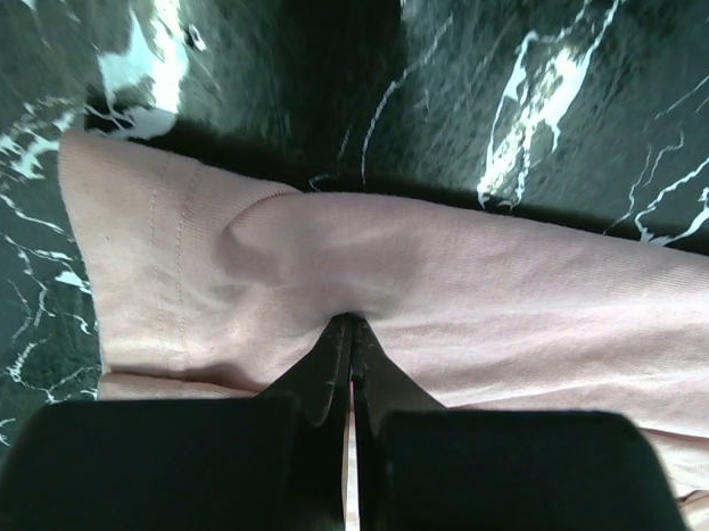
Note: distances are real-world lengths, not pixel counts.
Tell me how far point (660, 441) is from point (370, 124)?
0.719 feet

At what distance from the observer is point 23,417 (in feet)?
0.587

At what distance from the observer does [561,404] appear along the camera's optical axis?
0.182 metres

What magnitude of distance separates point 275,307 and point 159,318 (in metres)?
0.035

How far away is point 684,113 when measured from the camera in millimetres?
105

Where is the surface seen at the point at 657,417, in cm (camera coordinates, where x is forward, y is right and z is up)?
(19.3, 13.4, -6.8)

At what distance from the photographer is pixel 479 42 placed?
0.090 metres

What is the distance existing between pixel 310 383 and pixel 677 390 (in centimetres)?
17.6

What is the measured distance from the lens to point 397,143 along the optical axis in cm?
10.5

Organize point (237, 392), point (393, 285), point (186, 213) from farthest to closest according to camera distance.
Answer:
point (237, 392) > point (393, 285) > point (186, 213)

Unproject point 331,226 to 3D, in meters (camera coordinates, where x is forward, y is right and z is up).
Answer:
(0.114, -0.006, 0.010)

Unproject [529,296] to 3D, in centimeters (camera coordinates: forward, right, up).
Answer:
(13.3, 5.3, -0.9)

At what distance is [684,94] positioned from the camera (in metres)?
0.102

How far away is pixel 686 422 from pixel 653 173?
144mm

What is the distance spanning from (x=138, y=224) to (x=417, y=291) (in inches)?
3.01

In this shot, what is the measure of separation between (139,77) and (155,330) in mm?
77

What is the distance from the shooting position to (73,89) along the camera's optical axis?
9.0 cm

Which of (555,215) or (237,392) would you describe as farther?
(237,392)

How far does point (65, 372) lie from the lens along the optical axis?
0.524 feet

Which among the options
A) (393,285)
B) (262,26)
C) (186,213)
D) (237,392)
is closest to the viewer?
(262,26)

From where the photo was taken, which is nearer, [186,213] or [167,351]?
[186,213]

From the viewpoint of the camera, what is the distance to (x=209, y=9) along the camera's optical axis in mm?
82

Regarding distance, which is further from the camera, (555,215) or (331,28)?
(555,215)
